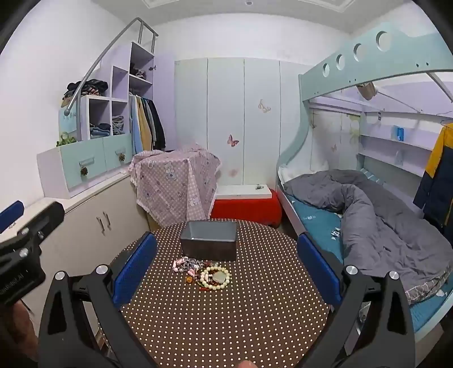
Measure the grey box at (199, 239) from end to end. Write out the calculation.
Physical size ≈ 14.0 cm
Edge pixels: (179, 239), (236, 241)
Size in pixels = √((236 - 179)² + (241 - 239)²) = 57 px
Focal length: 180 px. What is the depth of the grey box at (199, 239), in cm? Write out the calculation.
Depth = focal length × physical size / size in pixels = 180 × 14.0 / 57 = 44.2 cm
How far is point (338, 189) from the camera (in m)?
1.095
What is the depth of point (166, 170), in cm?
119.4
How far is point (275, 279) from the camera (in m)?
0.349
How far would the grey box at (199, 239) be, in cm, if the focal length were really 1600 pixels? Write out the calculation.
Depth = focal length × physical size / size in pixels = 1600 × 14.0 / 57 = 393.0 cm
